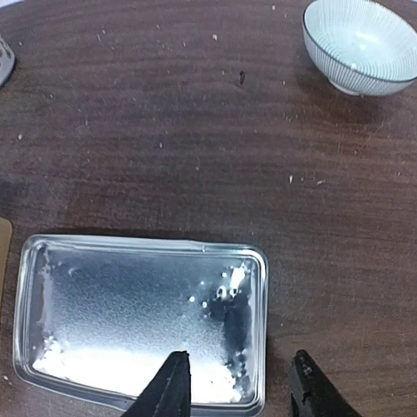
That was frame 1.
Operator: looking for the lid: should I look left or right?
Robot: left
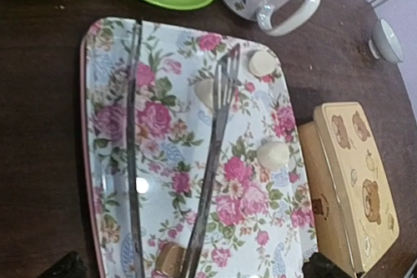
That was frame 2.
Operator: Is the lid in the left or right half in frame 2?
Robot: right
